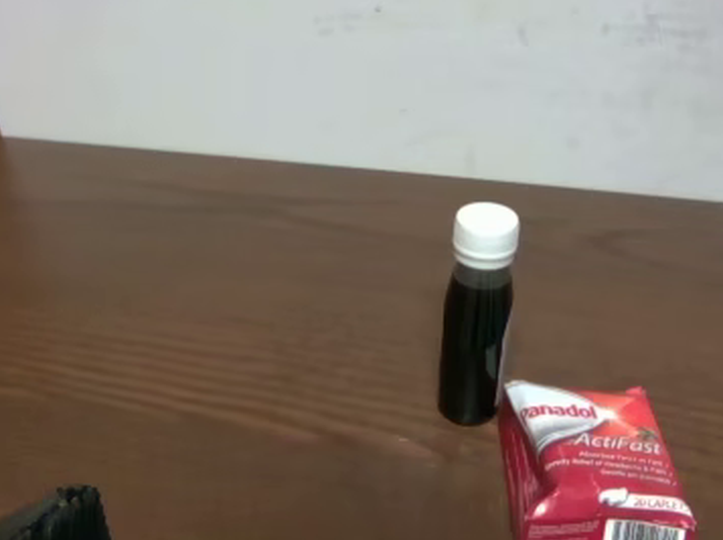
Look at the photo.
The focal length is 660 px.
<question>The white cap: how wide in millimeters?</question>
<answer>28</answer>
